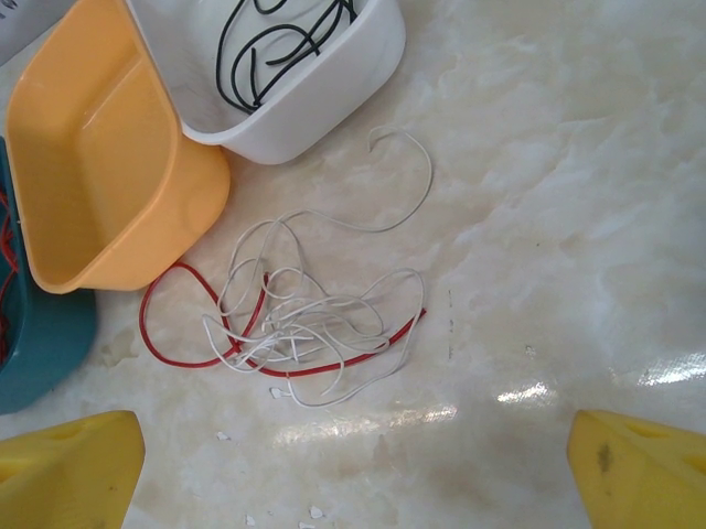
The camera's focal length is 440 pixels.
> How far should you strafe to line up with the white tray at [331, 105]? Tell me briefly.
Looks like 1.3 cm left.
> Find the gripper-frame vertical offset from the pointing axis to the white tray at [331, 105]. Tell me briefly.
4.7 cm up relative to the gripper axis.
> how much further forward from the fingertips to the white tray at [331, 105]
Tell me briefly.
21.6 cm or so.
